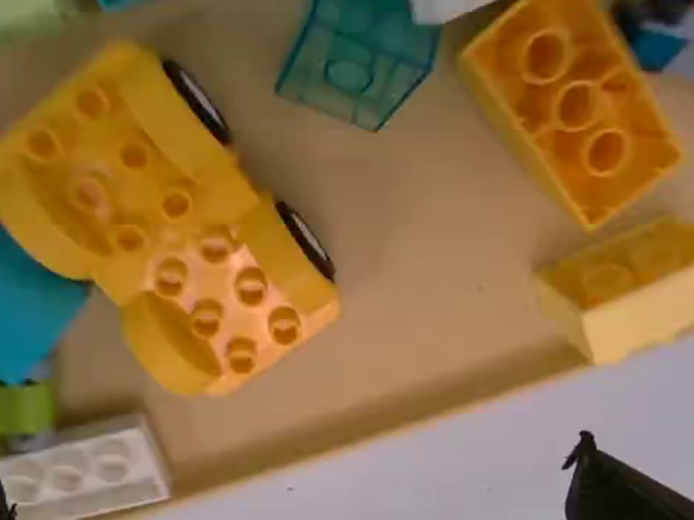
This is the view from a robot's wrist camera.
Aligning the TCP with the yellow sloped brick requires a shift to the right.
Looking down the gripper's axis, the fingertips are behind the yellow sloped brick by 3.0 inches.
